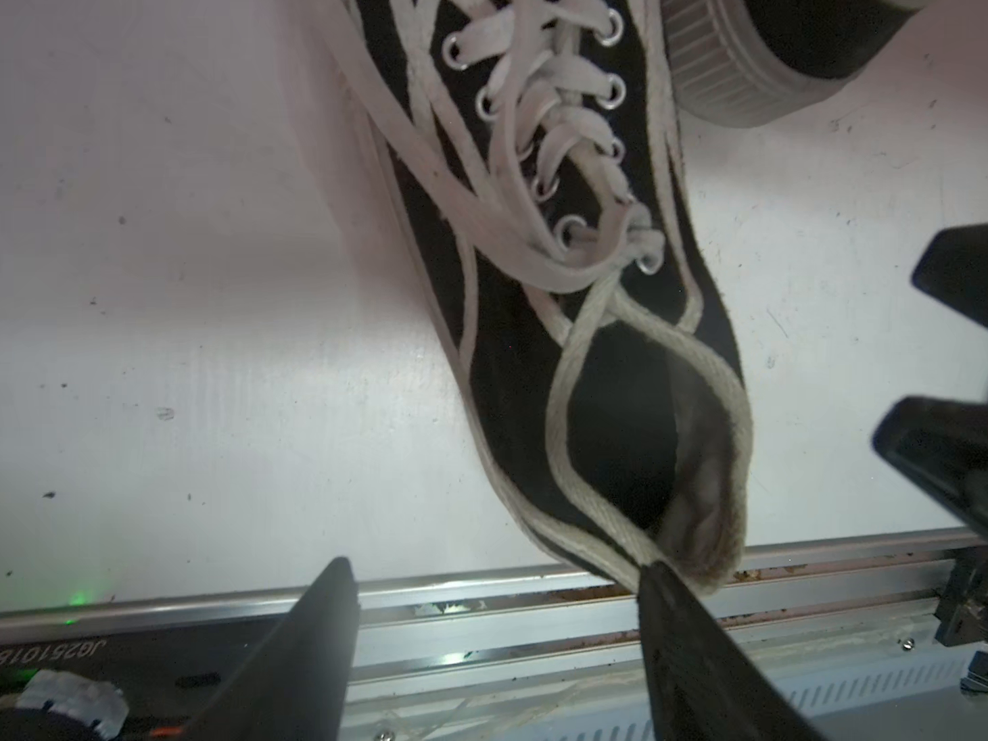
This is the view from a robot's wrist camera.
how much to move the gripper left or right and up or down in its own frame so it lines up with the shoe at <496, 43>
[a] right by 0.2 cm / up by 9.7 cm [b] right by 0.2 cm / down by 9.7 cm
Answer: [a]
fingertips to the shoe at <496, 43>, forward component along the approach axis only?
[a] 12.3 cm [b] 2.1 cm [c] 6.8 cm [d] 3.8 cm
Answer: [c]
